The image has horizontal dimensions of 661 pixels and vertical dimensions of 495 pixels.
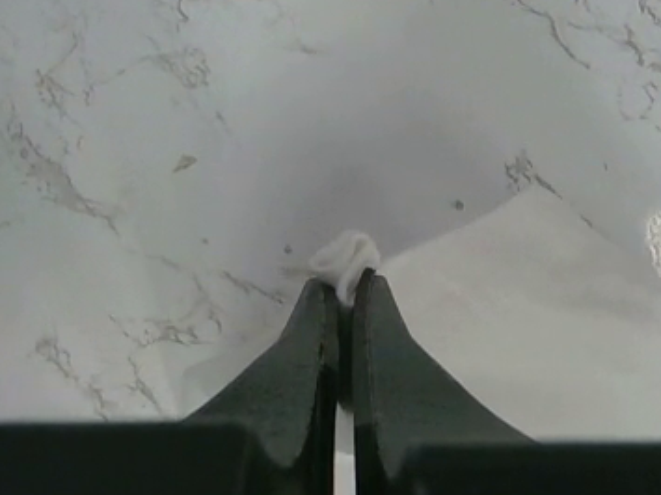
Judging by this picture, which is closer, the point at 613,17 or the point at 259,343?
the point at 613,17

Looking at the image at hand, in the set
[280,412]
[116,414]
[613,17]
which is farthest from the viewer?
[116,414]

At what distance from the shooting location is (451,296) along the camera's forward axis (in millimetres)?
328

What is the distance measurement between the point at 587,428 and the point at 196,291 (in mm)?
187

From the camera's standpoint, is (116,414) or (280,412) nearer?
(280,412)

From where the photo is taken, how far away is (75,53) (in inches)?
13.20

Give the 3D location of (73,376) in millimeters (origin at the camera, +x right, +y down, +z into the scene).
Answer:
(-123, 62, 358)

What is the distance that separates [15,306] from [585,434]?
27.1 centimetres

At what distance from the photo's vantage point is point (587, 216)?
318 mm

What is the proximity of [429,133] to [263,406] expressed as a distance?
0.25m

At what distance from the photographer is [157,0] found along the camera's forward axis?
0.33 m

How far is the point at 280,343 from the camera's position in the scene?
0.11 m

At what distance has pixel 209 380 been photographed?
1.150 ft

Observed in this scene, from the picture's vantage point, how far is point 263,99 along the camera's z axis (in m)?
0.33

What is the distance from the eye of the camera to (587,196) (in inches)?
12.45

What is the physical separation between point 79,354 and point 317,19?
194 mm

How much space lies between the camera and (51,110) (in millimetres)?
340

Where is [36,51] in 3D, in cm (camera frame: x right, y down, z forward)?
(-13.7, -9.1, 33.7)

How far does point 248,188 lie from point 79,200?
8.1 cm

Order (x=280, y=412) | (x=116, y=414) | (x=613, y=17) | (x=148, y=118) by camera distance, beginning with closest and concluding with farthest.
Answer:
(x=280, y=412)
(x=613, y=17)
(x=148, y=118)
(x=116, y=414)

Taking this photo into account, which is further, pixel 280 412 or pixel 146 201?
pixel 146 201

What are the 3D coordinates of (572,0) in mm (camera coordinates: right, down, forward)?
(105, -107, 305)
